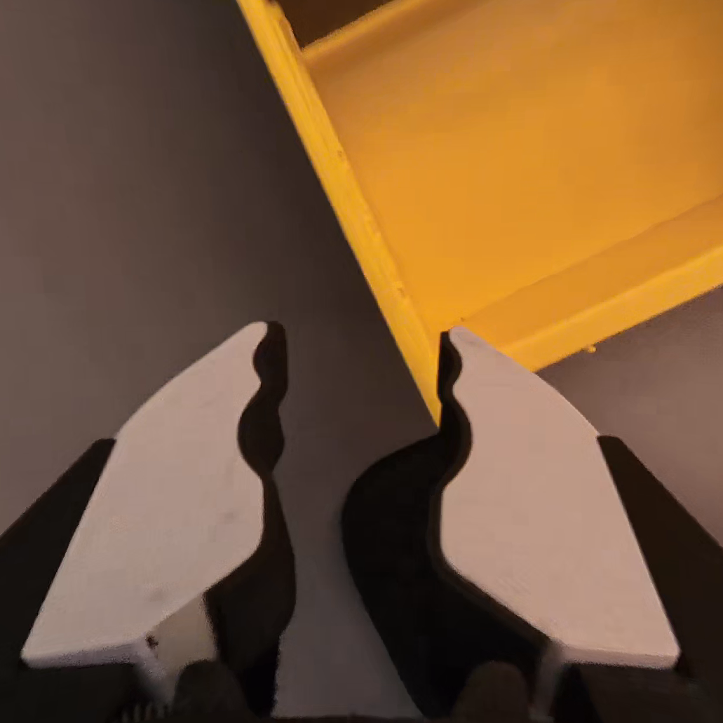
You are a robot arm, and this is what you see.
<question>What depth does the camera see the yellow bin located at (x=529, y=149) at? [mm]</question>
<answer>249 mm.</answer>
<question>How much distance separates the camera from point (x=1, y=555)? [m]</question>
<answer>0.07 m.</answer>
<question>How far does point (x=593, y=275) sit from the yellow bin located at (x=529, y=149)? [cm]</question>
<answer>6 cm.</answer>
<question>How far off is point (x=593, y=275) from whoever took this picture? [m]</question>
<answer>0.24 m.</answer>
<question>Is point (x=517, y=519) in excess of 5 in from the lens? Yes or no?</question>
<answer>No.</answer>
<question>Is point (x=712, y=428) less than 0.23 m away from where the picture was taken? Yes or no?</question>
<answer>No.</answer>
